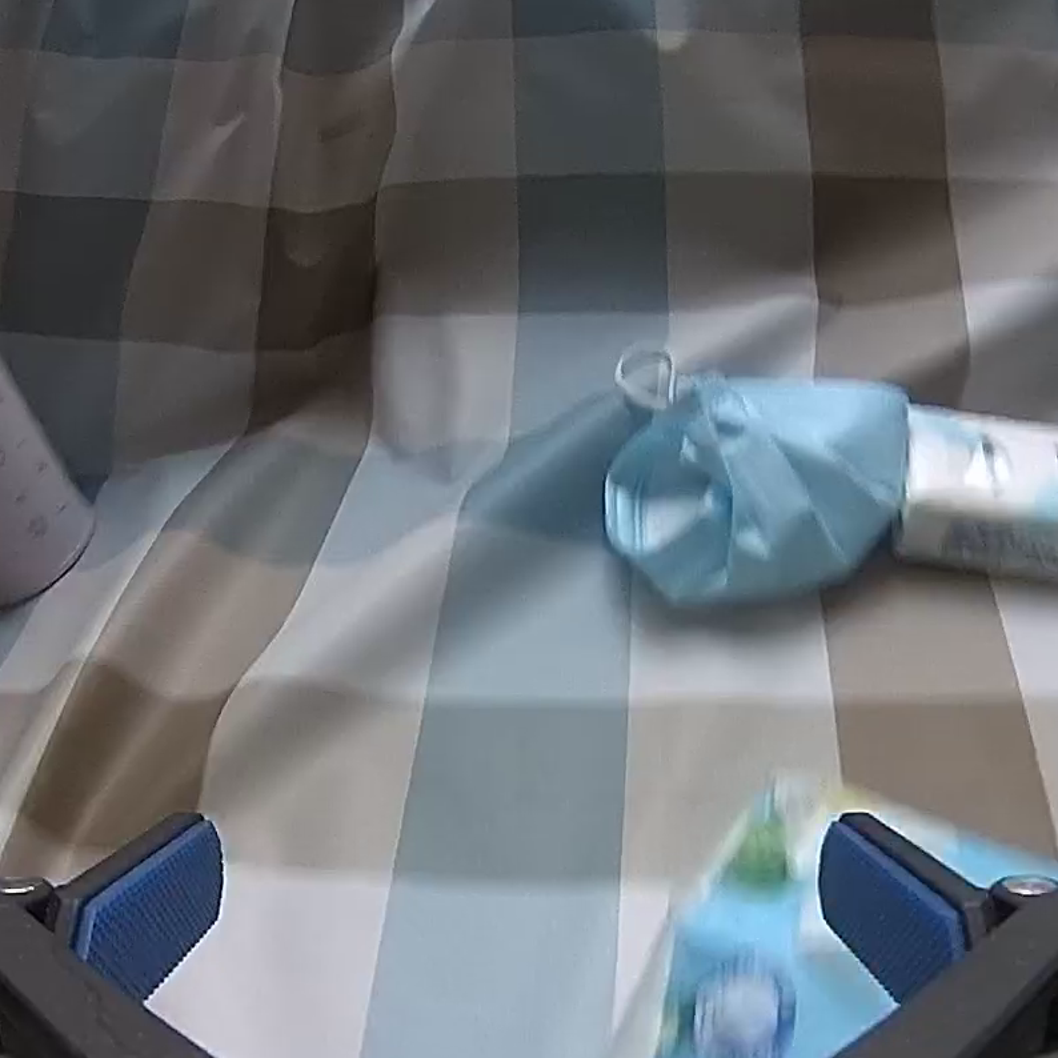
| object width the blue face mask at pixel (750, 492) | 10 centimeters |
